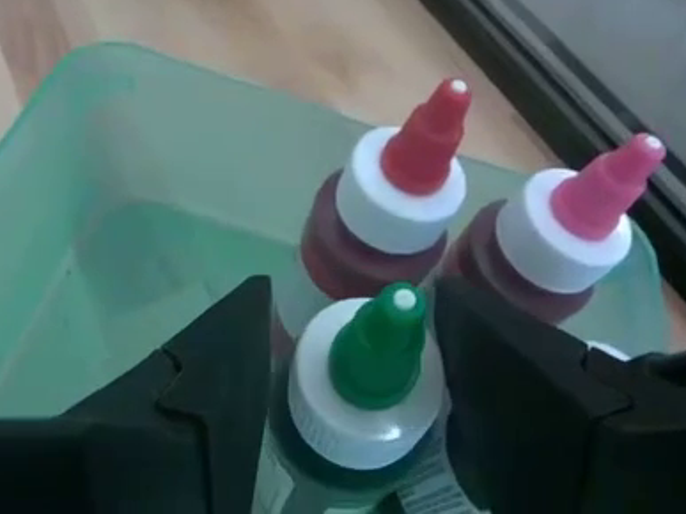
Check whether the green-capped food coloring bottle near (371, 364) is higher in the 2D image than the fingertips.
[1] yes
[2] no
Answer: [2]
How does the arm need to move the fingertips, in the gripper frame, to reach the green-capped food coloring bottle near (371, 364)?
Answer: right by 0 cm; down by 0 cm; back by 2 cm
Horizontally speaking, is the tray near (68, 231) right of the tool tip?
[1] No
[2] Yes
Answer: [1]
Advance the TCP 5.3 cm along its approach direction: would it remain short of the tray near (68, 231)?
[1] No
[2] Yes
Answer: [2]
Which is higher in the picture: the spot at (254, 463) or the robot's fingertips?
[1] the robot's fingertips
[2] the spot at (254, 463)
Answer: [1]
